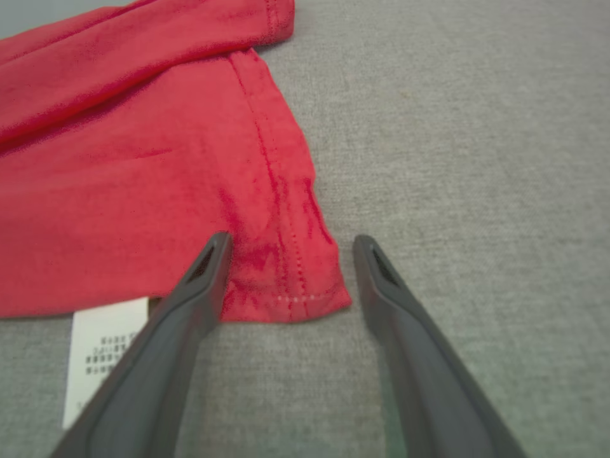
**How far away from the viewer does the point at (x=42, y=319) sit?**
That's 3.7 in.

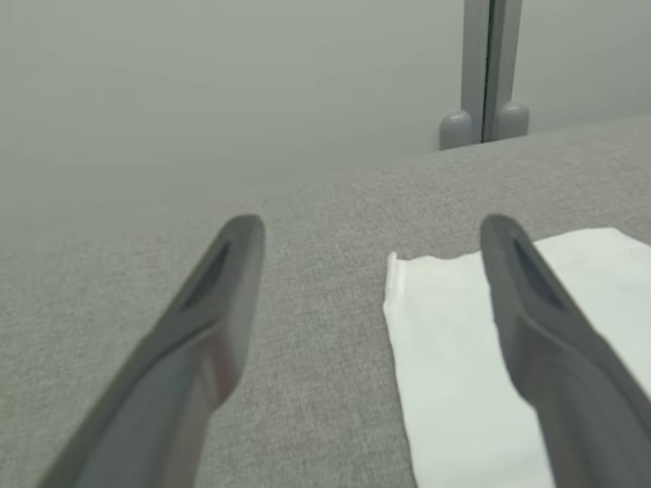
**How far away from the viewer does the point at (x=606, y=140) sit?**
That's 13.1 in.

